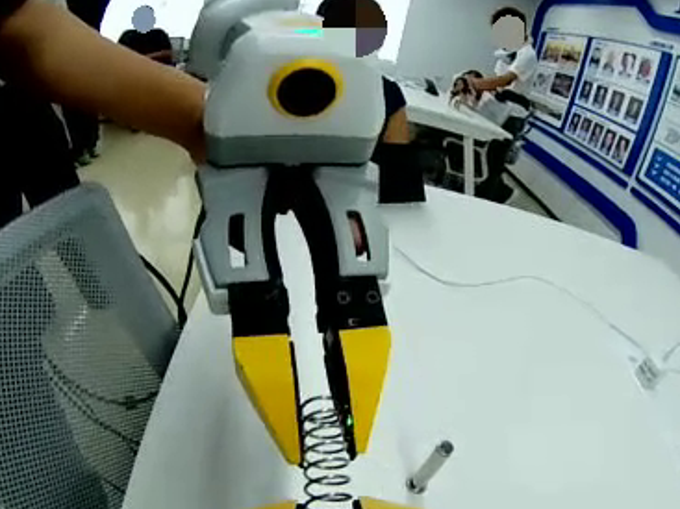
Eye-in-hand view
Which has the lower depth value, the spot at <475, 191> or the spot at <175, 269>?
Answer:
spot at <175, 269>
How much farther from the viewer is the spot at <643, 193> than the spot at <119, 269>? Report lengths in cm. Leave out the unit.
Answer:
187.7
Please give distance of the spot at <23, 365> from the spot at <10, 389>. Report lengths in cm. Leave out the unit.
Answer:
2.1
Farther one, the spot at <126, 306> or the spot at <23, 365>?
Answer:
spot at <126, 306>
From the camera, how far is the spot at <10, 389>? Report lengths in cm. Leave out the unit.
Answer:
18.3
